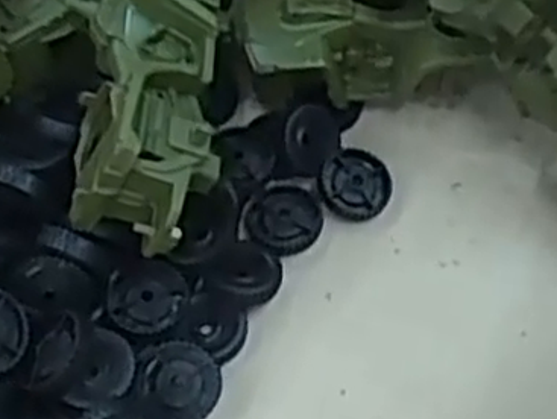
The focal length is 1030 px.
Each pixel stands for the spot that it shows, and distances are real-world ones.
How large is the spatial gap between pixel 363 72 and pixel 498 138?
0.320 feet

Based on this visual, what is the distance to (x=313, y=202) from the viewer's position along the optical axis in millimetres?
615

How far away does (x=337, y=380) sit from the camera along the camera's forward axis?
1.857 ft

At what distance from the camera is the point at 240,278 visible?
1.934ft

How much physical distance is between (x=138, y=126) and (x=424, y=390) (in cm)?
21.0

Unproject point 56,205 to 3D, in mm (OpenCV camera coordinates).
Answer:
(-119, -2, 560)

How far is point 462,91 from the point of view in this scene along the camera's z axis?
66.2 centimetres

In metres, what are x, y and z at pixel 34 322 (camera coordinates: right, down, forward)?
(-0.126, 0.058, 0.540)

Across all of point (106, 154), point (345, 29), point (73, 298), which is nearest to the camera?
point (106, 154)

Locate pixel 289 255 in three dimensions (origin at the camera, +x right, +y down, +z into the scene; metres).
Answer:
(0.006, 0.027, 0.600)

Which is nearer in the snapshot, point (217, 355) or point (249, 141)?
point (217, 355)

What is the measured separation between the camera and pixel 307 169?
628mm

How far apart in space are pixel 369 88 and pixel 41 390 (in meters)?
0.277

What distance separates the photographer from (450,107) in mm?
669

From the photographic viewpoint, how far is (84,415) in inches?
20.48

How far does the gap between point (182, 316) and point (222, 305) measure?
0.023m

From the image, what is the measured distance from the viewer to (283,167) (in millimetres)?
631

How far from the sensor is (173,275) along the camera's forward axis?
58.1cm

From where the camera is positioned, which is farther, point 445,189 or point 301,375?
point 445,189

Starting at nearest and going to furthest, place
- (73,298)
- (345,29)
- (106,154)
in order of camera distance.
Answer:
(106,154)
(73,298)
(345,29)

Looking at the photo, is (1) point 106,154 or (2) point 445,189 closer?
(1) point 106,154

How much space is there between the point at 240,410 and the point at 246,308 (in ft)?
0.196

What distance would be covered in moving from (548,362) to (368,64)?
0.705 feet
